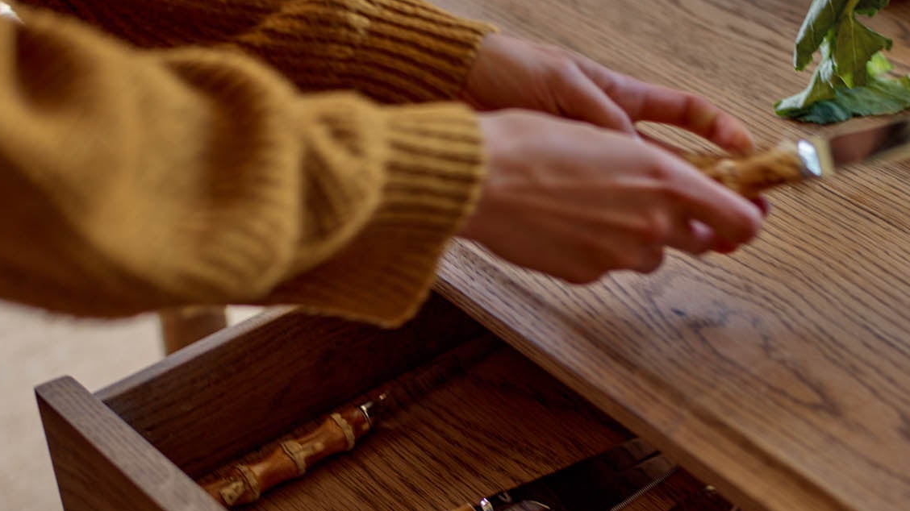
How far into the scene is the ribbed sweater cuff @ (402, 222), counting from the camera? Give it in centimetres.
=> 102.7 centimeters
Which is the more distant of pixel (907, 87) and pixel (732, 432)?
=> Pixel (907, 87)
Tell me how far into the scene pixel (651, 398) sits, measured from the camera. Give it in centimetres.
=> 107.1 centimeters
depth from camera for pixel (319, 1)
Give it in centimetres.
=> 116.7 centimeters
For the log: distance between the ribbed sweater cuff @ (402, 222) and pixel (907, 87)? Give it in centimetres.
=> 36.6 centimeters
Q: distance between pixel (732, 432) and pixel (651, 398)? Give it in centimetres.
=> 4.8 centimeters
